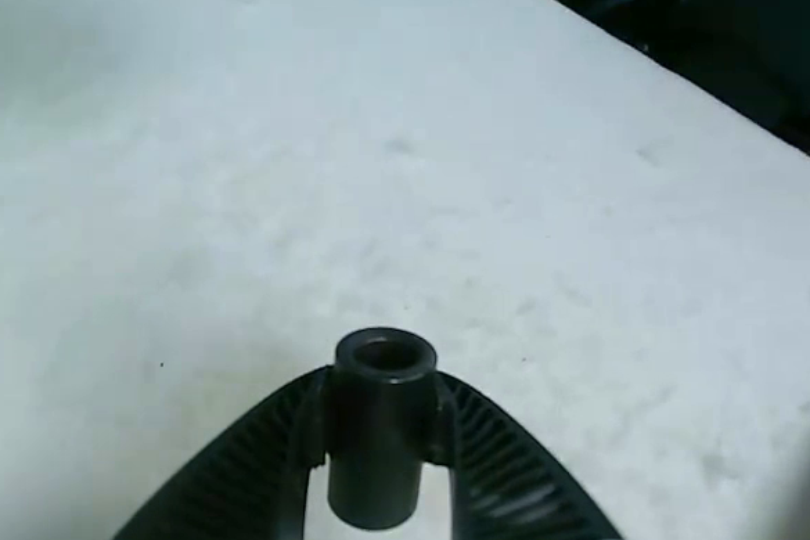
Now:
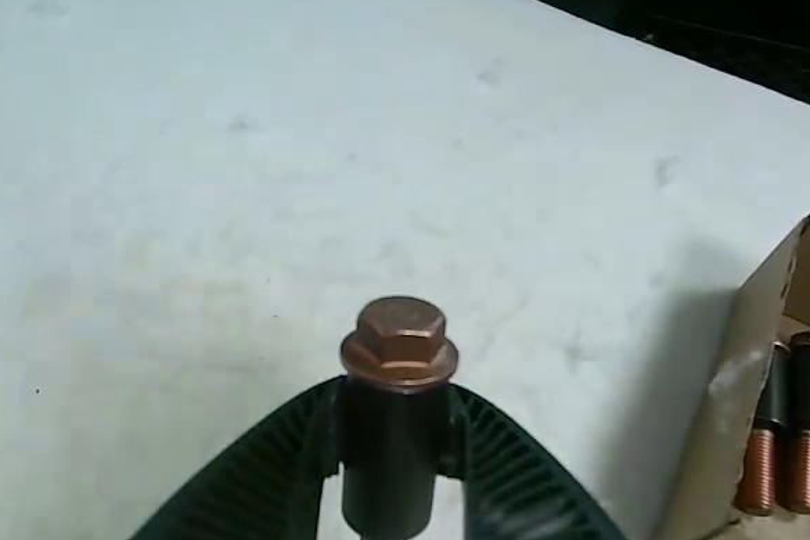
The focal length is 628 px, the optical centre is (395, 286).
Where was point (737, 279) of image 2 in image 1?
out of view
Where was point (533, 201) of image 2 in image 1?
[683, 291]
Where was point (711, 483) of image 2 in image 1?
out of view
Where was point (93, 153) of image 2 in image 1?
[254, 142]
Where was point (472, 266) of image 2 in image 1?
[613, 343]
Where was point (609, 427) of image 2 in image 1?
out of view
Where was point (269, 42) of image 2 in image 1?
[435, 76]
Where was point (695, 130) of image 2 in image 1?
out of view
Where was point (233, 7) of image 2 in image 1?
[406, 37]
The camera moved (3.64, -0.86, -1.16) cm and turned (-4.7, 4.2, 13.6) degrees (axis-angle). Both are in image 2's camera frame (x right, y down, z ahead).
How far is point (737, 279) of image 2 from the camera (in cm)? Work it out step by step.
Match in image 1: out of view, so can't triangulate
Depth by eye ~ 28.8 cm
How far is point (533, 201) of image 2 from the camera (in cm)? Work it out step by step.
Match in image 1: (683, 291)
Lens distortion: small
Corrected for the turn = (683, 291) rotated by (4.7, -4.2, -13.6) degrees = (618, 179)
Shift in x = 618 - 533 = 85 px
Pixels from centre = 618 - 395 = 223 px
Depth = (focal length * move right - pixels from centre * move ahead) / shift = (628 * 3.64 - 223 * (-1.16)) / 85 = (2285.92 - (-258.68)) / 85 = 2544.6 / 85 = 29.9 cm
